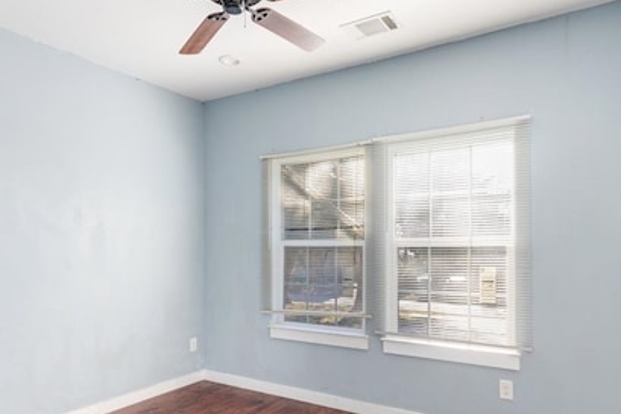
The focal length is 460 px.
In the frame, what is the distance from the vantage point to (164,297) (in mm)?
3989

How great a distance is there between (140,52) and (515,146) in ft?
8.79

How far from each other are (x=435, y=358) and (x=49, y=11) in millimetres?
3335

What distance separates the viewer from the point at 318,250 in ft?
12.7

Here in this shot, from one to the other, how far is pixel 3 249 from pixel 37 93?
1106 millimetres

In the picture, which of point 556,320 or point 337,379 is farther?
point 337,379

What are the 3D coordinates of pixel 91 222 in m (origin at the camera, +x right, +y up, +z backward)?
(-1.69, -0.12, -3.47)

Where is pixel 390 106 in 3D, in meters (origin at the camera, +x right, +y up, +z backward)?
(0.59, 0.74, -3.53)

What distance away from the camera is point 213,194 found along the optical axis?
14.5 ft

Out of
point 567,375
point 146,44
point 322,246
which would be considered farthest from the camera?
point 322,246

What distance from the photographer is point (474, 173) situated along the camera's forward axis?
3.17 m

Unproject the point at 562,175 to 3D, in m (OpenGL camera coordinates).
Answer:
(1.52, 0.18, -2.87)

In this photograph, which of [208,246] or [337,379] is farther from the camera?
[208,246]

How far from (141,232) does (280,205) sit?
1219 millimetres

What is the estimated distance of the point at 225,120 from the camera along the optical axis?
4.42 metres

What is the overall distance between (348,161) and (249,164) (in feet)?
3.25

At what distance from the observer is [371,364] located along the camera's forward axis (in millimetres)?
3437

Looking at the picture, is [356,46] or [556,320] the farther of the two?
[356,46]

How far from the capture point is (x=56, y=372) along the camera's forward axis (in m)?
3.12

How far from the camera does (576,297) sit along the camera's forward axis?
2.77 metres

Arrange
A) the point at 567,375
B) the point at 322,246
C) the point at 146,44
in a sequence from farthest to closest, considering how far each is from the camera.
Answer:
the point at 322,246
the point at 146,44
the point at 567,375

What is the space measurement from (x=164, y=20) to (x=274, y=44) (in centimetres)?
76

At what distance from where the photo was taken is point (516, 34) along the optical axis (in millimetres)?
3093
